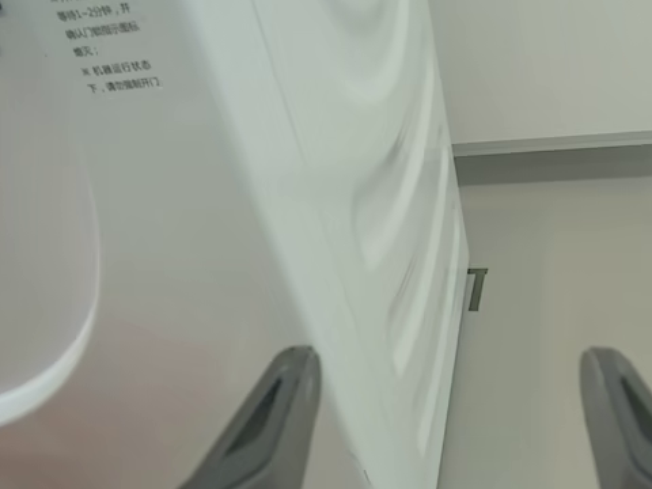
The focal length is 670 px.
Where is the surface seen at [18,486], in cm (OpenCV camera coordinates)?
(-19.5, 15.5, 44.0)

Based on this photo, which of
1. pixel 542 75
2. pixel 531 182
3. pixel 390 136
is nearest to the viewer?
pixel 390 136

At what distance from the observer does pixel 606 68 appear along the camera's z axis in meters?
0.753

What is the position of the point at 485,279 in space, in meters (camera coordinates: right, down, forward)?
(0.183, 0.039, 0.746)

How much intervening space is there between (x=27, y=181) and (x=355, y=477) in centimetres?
22.0

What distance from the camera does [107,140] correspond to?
0.869 feet

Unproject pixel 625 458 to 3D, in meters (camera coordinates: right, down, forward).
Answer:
(0.037, 0.026, 0.076)

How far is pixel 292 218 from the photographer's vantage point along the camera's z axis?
292mm

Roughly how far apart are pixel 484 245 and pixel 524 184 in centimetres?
14.1

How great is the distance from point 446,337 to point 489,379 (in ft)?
0.220

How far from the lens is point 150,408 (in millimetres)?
362

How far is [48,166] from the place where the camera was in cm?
29.9

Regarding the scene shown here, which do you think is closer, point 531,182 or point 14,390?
point 14,390

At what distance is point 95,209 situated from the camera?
286 mm

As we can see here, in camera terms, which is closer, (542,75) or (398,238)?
(398,238)

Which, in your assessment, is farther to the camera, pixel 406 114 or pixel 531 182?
pixel 531 182

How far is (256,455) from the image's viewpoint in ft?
0.261

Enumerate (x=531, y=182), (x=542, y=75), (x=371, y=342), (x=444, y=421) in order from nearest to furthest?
(x=371, y=342)
(x=444, y=421)
(x=542, y=75)
(x=531, y=182)

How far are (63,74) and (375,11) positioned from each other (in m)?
0.236

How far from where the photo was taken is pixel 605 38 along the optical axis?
2.402 feet

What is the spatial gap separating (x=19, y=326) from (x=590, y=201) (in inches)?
26.55

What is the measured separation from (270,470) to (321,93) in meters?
0.273

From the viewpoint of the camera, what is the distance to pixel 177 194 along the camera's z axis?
0.272 meters
